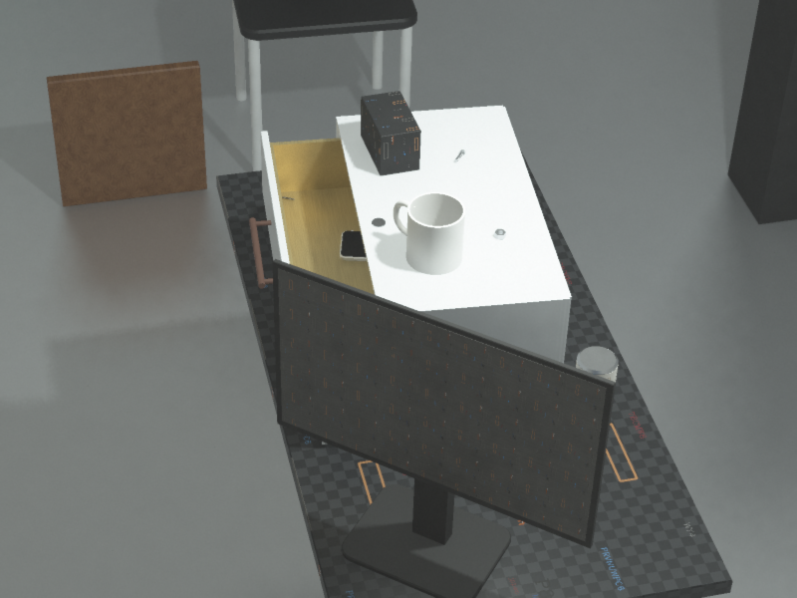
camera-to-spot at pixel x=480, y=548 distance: 2.6 meters
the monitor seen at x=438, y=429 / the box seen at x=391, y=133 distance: 0.6 meters
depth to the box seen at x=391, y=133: 2.8 meters
